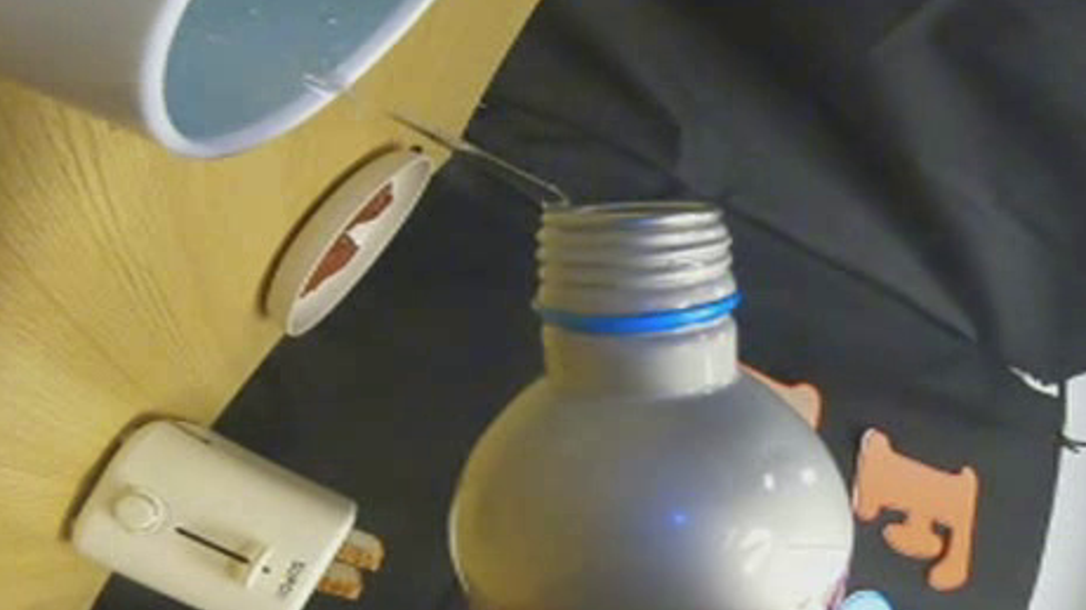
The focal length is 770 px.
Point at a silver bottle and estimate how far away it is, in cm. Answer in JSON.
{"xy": [646, 500], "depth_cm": 10.3}
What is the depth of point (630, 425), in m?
0.11
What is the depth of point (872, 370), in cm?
114.6
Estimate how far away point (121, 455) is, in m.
0.42
